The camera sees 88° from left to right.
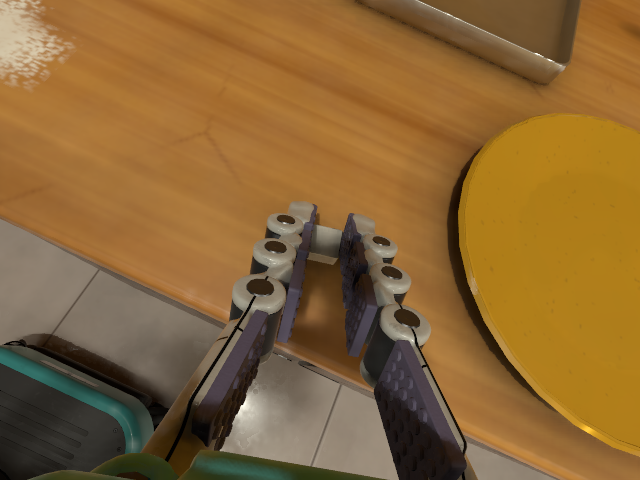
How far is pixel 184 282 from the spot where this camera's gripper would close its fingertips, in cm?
7.6

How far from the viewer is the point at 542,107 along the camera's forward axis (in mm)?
246

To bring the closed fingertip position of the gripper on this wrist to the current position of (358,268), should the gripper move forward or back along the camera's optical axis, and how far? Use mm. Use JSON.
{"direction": "back", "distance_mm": 29}

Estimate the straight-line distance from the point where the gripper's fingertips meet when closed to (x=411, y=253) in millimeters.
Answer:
63

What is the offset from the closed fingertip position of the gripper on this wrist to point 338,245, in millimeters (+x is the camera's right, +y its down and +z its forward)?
(6, 0, 14)

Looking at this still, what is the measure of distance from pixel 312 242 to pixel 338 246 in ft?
0.043

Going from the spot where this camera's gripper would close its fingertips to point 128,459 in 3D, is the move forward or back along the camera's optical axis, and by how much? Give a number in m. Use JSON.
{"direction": "back", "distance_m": 0.100}

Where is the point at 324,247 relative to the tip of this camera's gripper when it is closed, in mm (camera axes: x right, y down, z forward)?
(-1, 1, 13)

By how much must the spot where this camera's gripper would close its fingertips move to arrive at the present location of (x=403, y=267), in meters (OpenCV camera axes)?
(0.044, 0.013, 0.036)

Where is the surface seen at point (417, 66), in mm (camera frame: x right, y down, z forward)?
(71, -127, 241)

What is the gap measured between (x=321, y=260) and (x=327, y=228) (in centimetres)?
1.7

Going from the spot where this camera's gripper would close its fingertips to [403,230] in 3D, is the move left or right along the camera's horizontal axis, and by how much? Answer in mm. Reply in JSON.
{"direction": "right", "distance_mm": 46}

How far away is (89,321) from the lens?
96.0 centimetres

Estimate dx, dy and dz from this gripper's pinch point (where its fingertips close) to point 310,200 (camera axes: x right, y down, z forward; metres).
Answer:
(-0.009, -0.026, 0.042)

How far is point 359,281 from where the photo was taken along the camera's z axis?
0.114 metres

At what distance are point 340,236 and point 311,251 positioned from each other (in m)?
0.017

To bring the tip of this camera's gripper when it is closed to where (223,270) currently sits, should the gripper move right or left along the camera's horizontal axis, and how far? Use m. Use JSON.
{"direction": "left", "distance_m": 0.053}

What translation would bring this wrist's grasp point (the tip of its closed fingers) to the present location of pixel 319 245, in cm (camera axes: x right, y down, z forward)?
(-0.4, 0.0, 1.3)

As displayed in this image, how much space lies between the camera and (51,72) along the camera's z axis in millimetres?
195

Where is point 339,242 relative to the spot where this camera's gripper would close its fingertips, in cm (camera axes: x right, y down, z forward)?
(0.6, -0.1, 1.5)
